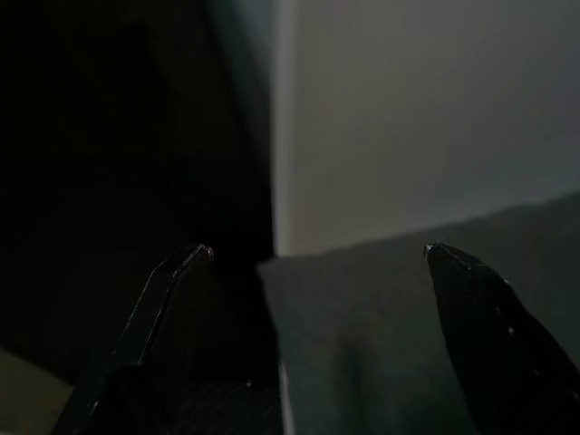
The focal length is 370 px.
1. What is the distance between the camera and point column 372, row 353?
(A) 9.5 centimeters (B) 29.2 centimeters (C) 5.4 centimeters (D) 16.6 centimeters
(B) 29.2 centimeters
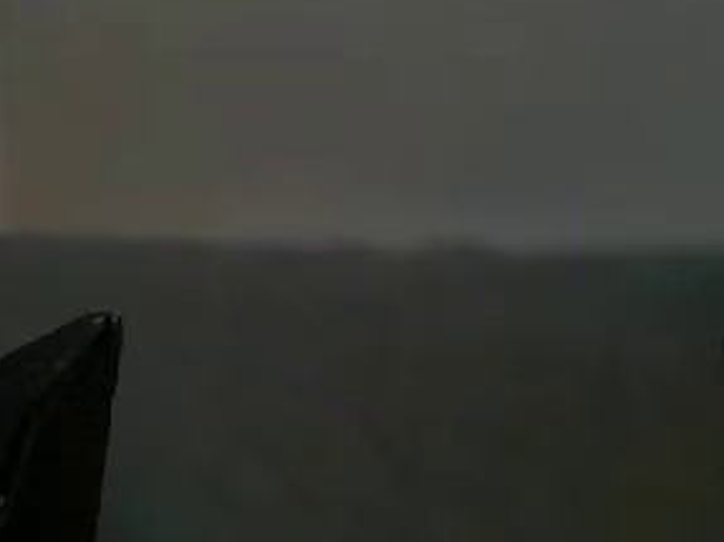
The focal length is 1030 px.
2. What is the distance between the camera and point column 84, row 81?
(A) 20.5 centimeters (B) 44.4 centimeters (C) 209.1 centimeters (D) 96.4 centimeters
(B) 44.4 centimeters
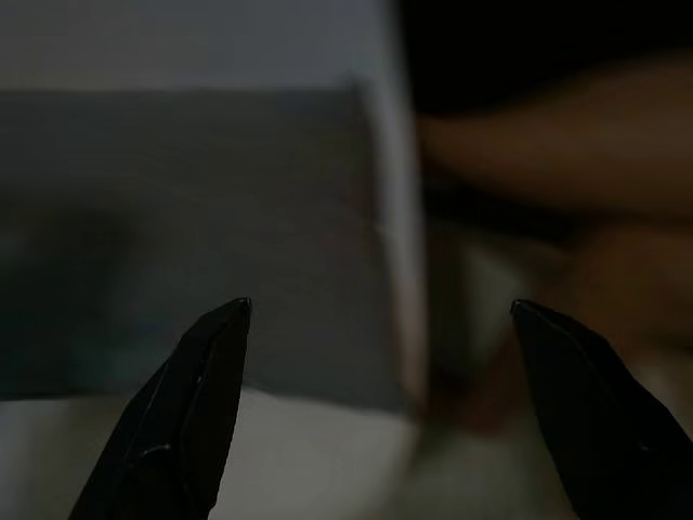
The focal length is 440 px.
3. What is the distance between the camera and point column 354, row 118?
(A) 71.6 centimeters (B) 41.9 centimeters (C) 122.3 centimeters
(B) 41.9 centimeters
